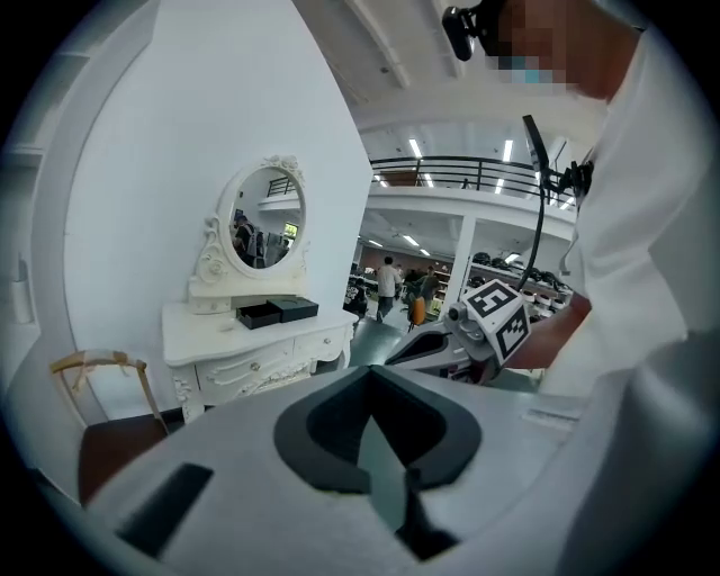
Not the pixel distance, the real one: how far is the spot at pixel <437, 372> from the spot at pixel <279, 381>?
Answer:
0.96 meters
How far are the spot at pixel <451, 214> and the spot at pixel <366, 336> from each other?
Answer:
2.60 meters
quick q: the spot at pixel <366, 336> under 1 meter from the cam? Answer yes or no.
Answer:
no
Compare the depth of the spot at pixel <437, 372> and the spot at pixel <434, 205>; which is closer to the camera?
Answer:
the spot at pixel <437, 372>
How far does the spot at pixel <510, 267> lie from the point of view of this shot?
Answer:
2.33 meters
how about the spot at pixel <279, 381>, is it farther than 1.7 meters from the camera
Answer yes or no.
Answer:
no
